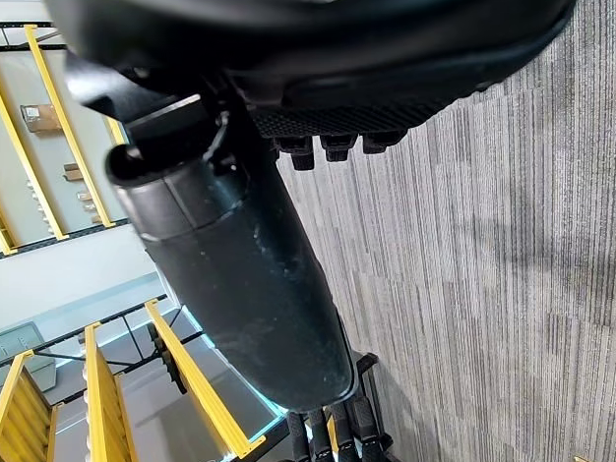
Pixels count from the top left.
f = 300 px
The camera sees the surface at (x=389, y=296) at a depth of 996 mm.
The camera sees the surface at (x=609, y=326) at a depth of 552 mm.
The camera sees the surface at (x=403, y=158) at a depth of 798 mm.
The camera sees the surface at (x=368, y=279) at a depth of 1054 mm.
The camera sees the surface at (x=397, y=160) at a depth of 817 mm.
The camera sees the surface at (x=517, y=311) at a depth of 685 mm.
